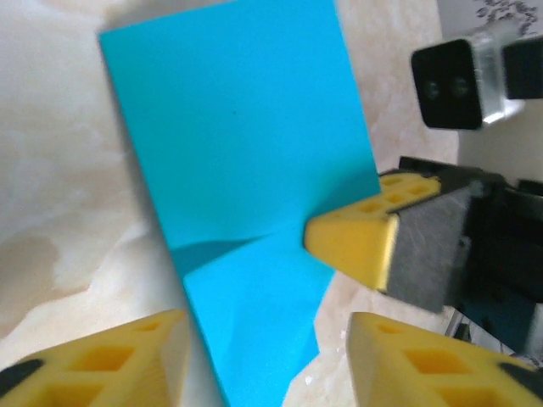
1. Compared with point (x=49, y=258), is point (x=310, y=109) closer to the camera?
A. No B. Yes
A. No
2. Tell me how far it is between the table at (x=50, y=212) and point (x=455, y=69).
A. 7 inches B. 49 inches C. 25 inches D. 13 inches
A. 7 inches
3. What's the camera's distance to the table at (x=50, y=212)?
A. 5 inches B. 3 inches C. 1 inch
A. 5 inches
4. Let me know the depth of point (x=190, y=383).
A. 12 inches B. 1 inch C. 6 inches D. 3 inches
C. 6 inches
